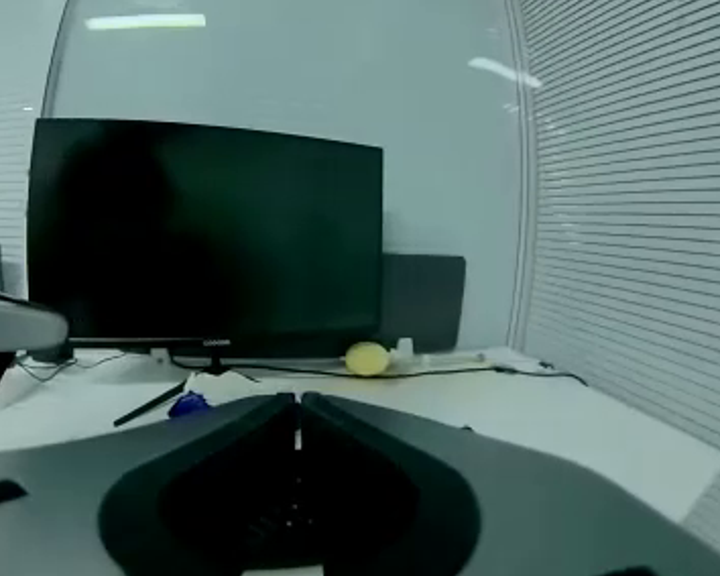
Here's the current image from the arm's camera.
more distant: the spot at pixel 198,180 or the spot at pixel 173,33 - the spot at pixel 173,33
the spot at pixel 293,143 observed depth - 48.5 cm
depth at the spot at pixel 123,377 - 48.6 cm
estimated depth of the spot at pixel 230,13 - 51.0 cm
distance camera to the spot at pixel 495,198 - 81.0 cm
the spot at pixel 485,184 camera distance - 79.3 cm
